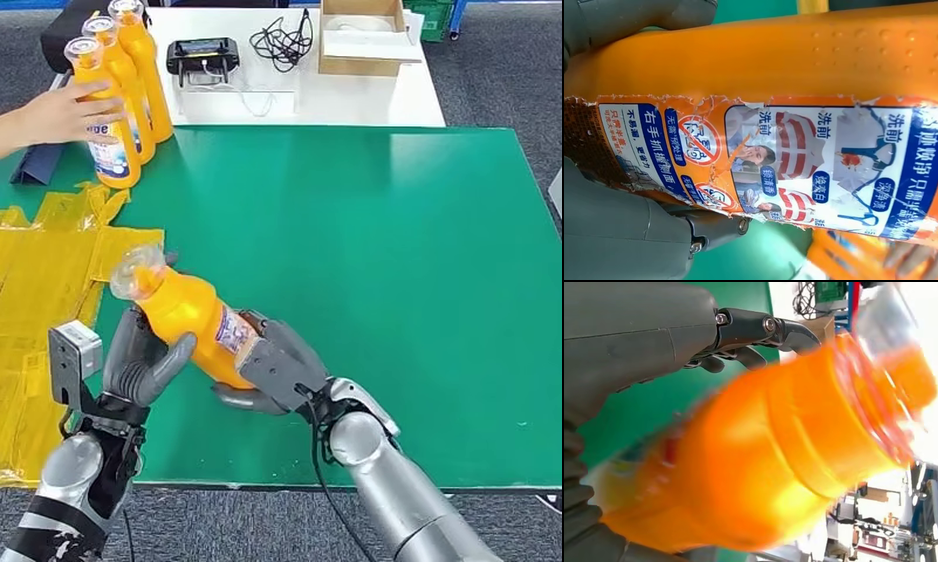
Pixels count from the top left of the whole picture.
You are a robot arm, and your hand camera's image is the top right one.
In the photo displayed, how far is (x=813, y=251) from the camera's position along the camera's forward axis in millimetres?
613

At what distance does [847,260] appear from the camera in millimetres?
543

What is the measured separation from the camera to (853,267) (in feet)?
1.751

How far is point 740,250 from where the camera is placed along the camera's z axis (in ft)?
1.479

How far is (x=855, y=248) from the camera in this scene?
1.741 feet

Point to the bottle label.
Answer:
(788, 162)

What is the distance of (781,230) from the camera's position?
0.522 meters
